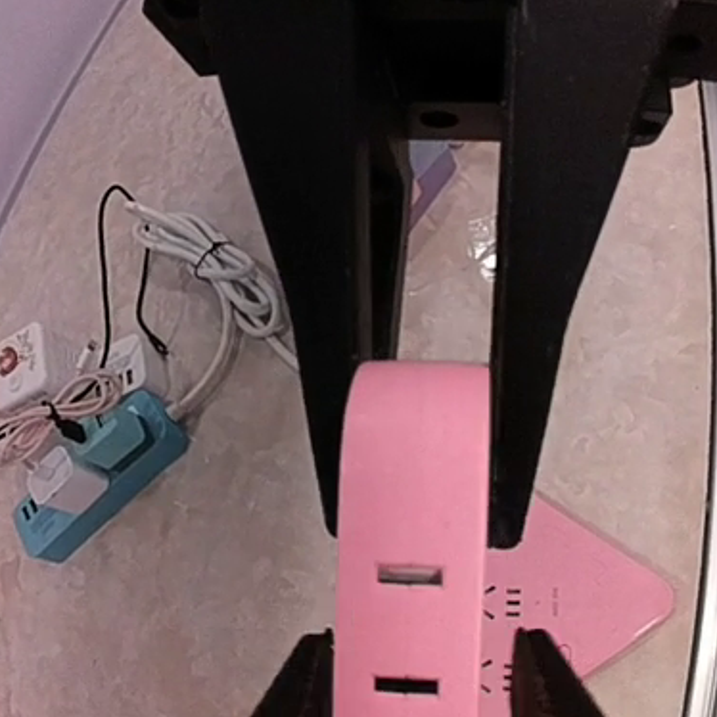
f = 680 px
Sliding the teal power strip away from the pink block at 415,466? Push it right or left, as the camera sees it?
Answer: left
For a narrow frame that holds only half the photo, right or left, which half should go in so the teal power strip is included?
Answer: left
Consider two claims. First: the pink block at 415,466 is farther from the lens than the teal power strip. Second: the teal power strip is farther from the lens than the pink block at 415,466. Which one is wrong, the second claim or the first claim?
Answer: the first claim
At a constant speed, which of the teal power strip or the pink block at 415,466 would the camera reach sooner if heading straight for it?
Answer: the pink block
